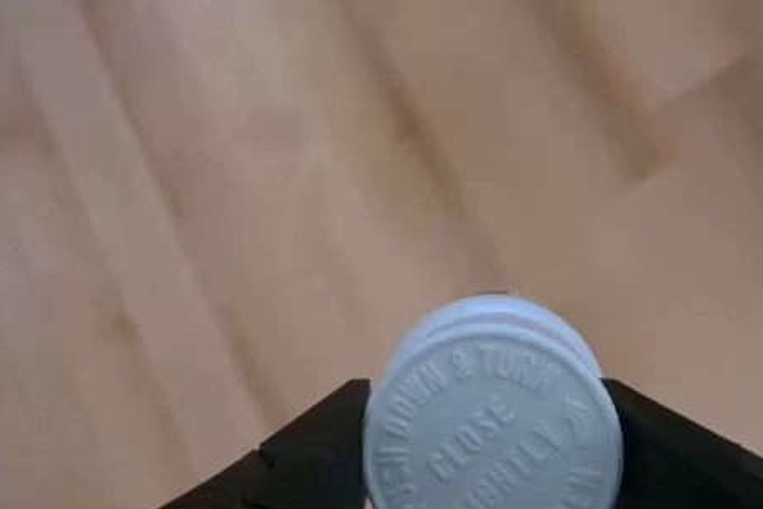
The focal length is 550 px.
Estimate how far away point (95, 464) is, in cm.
29.3
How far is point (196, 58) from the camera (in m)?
0.283
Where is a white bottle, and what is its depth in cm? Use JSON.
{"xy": [490, 442], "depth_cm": 8.7}
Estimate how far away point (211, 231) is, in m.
0.280
